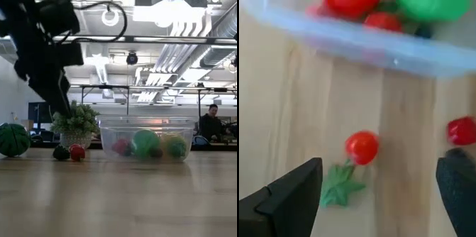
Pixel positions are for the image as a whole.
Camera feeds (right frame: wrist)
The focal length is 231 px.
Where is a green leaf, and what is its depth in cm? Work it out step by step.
Location: (338, 186)
Opposite edges: (342, 166), (342, 206)
Size in the image = 206 - 166 = 40 px
True size ≈ 3.0 cm
Distance from the camera = focal length * true size / size in the image = 231 * 3.0 / 40 = 17.3 cm
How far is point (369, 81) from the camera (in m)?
0.197
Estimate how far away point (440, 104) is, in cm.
19.1
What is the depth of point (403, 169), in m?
0.183
